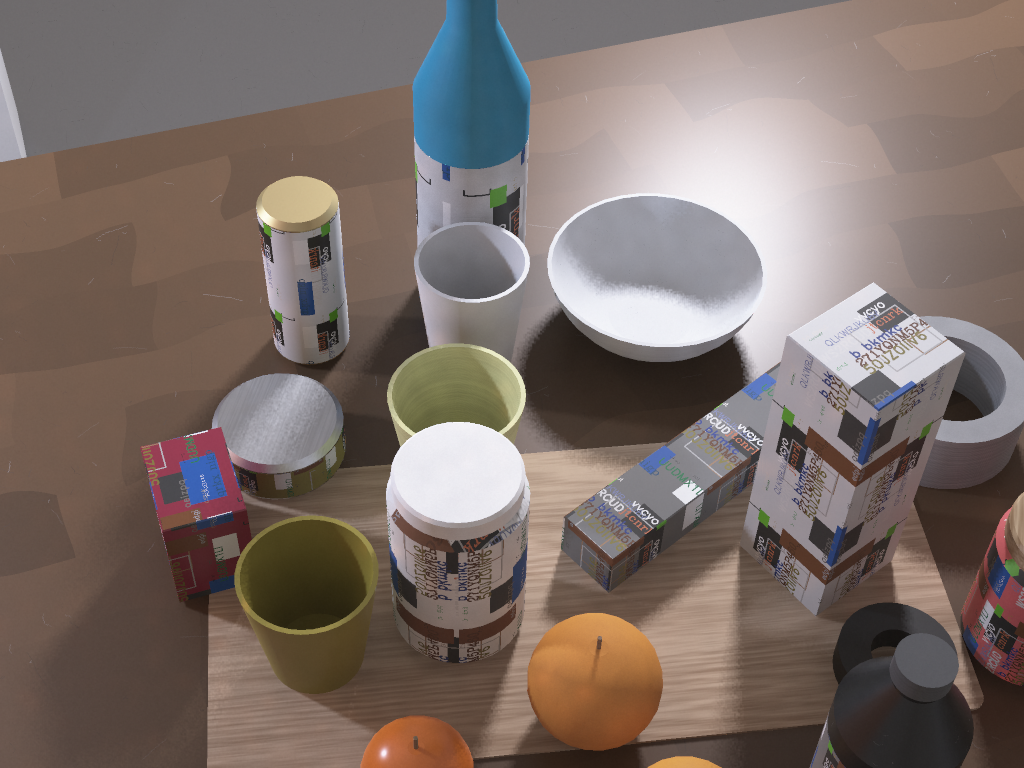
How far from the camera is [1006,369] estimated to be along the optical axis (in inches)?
40.62

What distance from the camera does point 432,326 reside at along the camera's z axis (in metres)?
1.023

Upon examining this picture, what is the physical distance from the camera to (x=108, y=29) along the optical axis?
2578mm

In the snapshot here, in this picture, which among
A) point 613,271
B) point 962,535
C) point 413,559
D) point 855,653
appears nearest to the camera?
point 413,559

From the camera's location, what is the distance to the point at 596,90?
4.262 ft

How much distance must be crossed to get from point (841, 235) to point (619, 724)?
0.491m

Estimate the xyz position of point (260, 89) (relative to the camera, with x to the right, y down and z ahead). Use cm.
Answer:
(-40.1, -47.0, 248.2)

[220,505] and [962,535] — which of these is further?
[962,535]

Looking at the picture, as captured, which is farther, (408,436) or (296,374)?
(296,374)

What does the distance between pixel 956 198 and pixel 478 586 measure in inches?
22.50

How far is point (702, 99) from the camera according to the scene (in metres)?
1.294

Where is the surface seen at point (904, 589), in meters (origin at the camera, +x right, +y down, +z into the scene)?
(0.245, 0.128, 0.972)

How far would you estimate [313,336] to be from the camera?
1.062 m

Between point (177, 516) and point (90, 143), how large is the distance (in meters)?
1.611

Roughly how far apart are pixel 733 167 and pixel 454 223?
0.983 feet

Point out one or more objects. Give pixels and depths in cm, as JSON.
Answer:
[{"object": "jar", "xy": [458, 541], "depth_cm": 83.8}, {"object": "can", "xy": [304, 269], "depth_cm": 101.4}]

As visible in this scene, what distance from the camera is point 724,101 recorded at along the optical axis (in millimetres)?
1293

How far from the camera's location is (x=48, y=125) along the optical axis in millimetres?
2411
